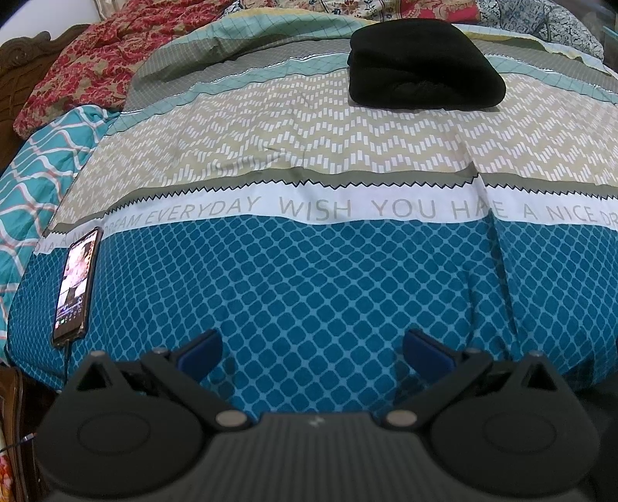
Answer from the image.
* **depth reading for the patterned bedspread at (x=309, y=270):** 0.214 m
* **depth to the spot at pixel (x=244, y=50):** 0.537 m
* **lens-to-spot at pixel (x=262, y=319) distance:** 0.197 m
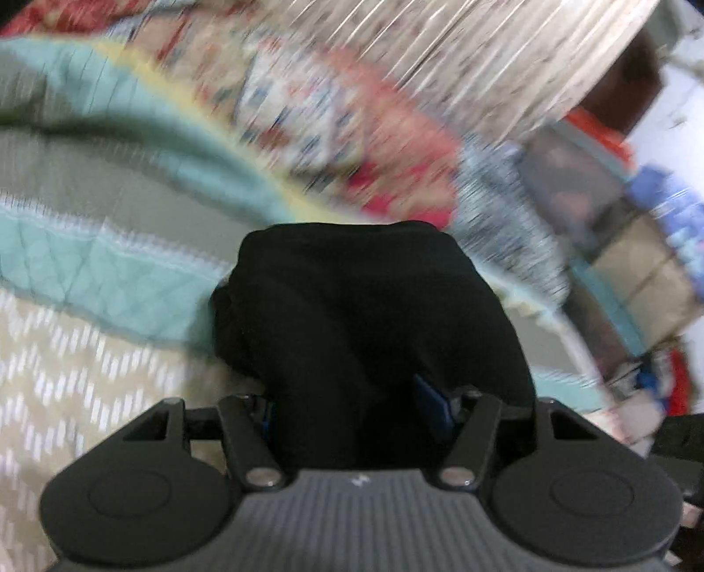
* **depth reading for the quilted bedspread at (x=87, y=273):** 0.177 m
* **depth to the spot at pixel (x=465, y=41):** 0.845 m
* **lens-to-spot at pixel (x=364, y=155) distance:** 0.403 m
